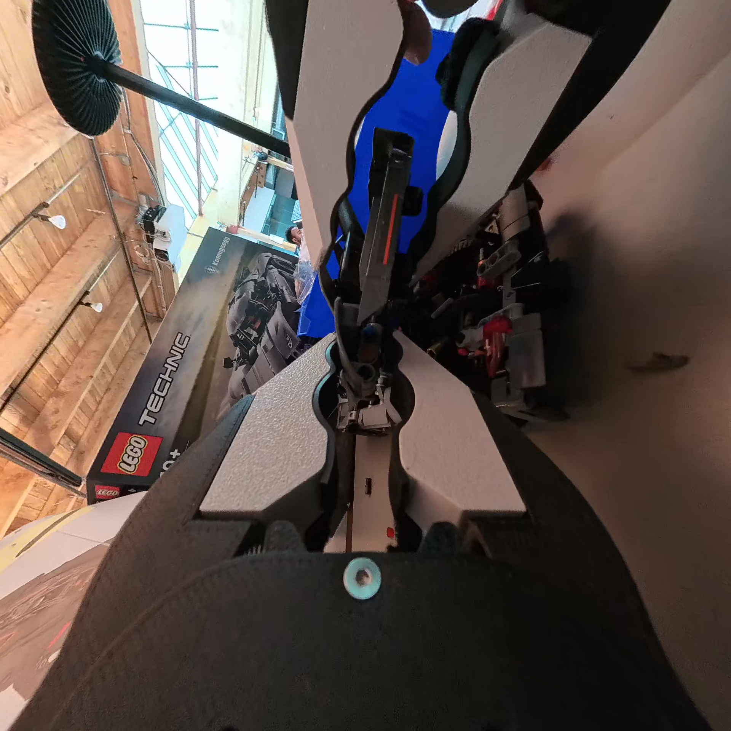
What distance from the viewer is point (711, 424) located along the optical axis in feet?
0.311

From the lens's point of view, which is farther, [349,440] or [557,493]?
[349,440]

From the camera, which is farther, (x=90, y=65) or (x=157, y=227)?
(x=157, y=227)

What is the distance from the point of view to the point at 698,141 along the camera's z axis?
0.115 m

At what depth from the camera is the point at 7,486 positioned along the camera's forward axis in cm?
320.1

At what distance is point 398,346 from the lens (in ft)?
0.391

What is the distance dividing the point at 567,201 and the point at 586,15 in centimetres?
10.5

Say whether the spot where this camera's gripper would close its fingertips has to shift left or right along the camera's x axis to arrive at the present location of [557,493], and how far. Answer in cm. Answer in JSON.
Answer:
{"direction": "right", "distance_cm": 4.1}

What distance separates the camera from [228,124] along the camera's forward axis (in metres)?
1.100

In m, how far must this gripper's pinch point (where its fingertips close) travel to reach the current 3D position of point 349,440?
0.275

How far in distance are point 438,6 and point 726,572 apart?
0.647 feet

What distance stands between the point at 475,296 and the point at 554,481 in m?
0.119

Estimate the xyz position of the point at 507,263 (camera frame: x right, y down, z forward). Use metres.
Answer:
(0.068, -0.049, 0.146)

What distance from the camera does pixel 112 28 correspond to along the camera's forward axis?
1.031 m

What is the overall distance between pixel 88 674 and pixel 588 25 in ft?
0.540

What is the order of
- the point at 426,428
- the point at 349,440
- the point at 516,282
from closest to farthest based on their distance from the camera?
the point at 426,428 → the point at 516,282 → the point at 349,440

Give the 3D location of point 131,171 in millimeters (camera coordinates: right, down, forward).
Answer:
(-2884, -2396, 3780)

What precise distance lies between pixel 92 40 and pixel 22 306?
3217 mm

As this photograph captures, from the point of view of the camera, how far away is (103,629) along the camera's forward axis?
0.154 ft

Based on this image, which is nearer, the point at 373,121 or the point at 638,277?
the point at 638,277

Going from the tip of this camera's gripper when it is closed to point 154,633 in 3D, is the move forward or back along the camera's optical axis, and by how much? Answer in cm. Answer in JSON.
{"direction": "back", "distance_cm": 10.8}

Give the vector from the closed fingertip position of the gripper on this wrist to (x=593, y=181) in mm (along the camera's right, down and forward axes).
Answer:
(115, -77, 2)

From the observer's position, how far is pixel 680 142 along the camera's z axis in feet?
0.396

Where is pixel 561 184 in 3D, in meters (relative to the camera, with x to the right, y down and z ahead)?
(0.110, -0.102, 0.172)

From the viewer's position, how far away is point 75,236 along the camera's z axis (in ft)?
11.454

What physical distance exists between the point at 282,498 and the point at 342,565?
20 millimetres

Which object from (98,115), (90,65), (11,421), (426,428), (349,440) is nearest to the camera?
(426,428)
